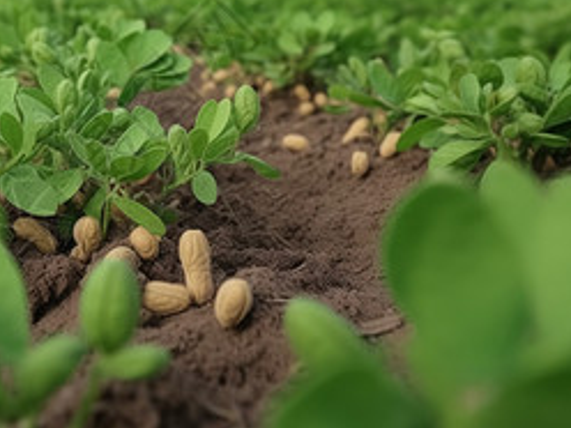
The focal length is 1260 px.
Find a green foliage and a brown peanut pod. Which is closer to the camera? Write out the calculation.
Green foliage: at (70, 127), depth ~ 69.6 cm
Brown peanut pod: at (196, 265), depth ~ 62.7 cm
Compare the depths: 62.7 < 69.6
Answer: brown peanut pod
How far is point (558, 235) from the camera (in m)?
0.394
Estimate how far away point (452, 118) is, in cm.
80.2
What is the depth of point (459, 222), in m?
0.396
